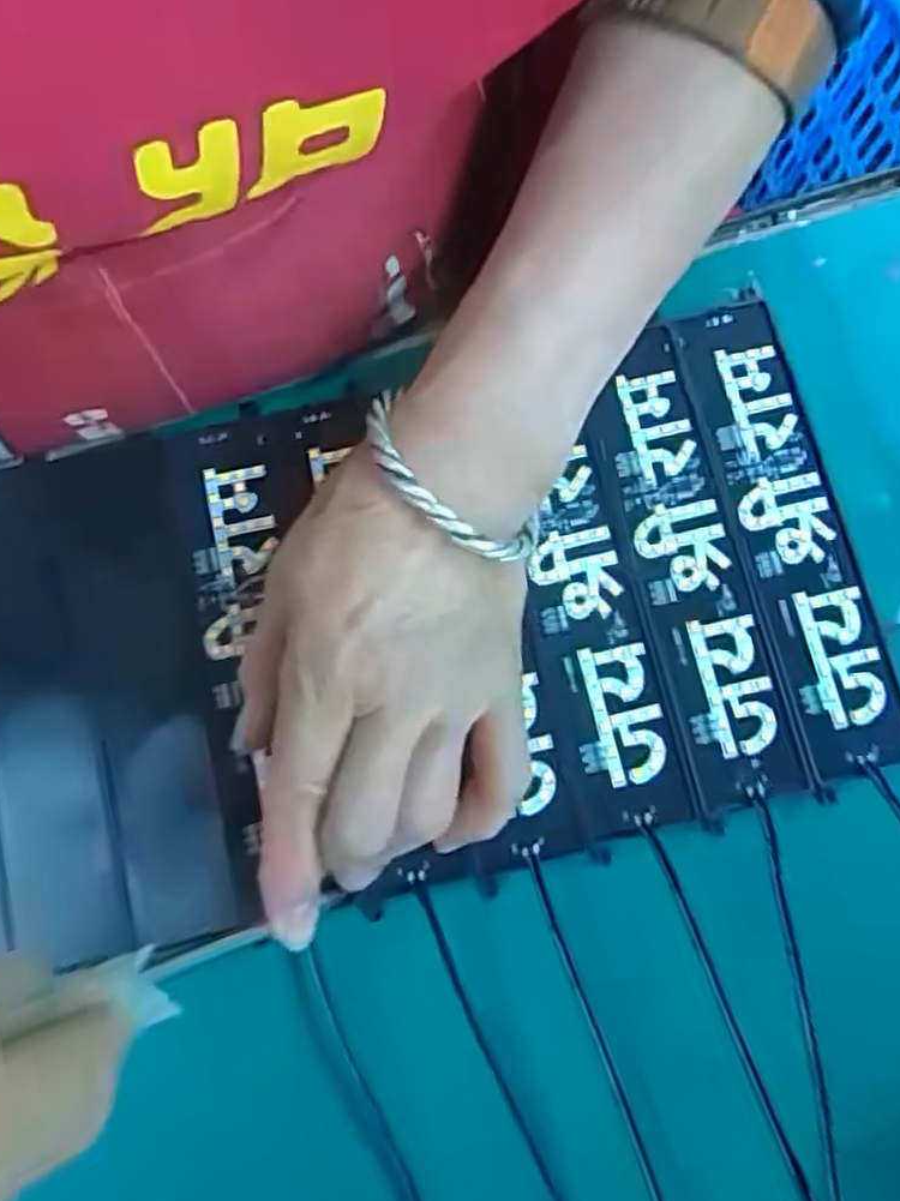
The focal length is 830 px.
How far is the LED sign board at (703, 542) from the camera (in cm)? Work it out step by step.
Opposite edges: (636, 346), (767, 795)
Real size ≈ 16.6 cm
Size in the image = √((767 - 636)² + (795 - 346)²) = 468 px
Distance = focal length × real size / size in the image = 830 × 16.6 / 468 = 29.4 cm
